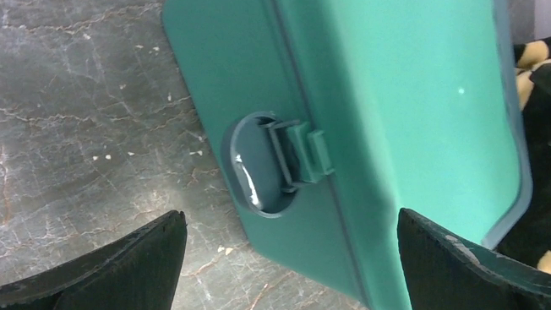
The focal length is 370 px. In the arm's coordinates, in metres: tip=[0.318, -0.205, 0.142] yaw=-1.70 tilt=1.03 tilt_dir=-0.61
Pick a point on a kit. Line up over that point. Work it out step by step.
Kit: at (404, 78)
Going straight down, the gripper lands at: (267, 214)
Gap right in the picture ≈ 0.043 m
Gap up in the picture ≈ 0.058 m
Picture right, in the arm's axes = (cos(yaw), sin(yaw)) = (cos(-1.70), sin(-1.70)) = (-0.129, -0.992)
Picture up, in the arm's axes = (-sin(yaw), cos(yaw)) = (0.992, -0.129)
Move = gap right * picture right + gap up * picture up = 0.043 * (-0.129, -0.992) + 0.058 * (0.992, -0.129) = (0.052, -0.050) m
Goal = tip + move = (0.318, -0.205) + (0.052, -0.050) = (0.370, -0.255) m
Distance to move = sqrt(0.052^2 + (-0.050)^2) = 0.072 m
Lined up already (within 0.02 m)? 0.072 >= 0.02, so no
